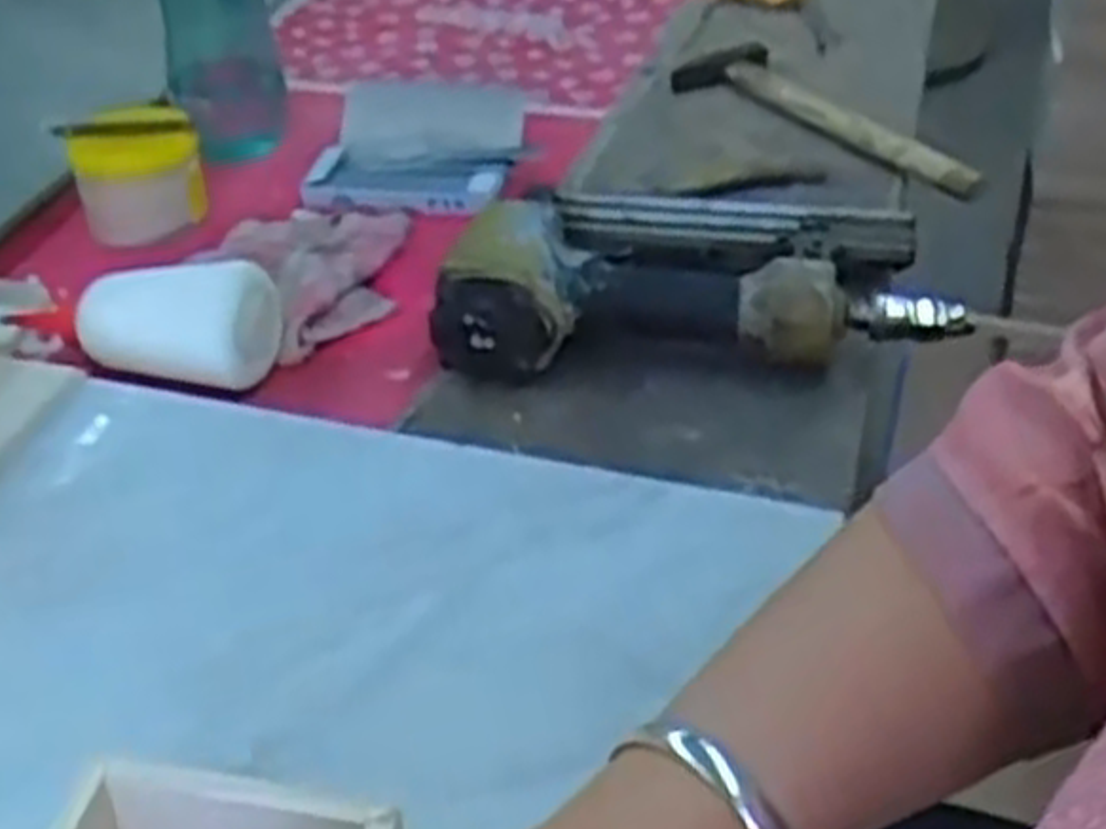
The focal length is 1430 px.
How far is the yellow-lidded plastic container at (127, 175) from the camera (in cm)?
88.2
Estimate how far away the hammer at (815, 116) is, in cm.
93.4
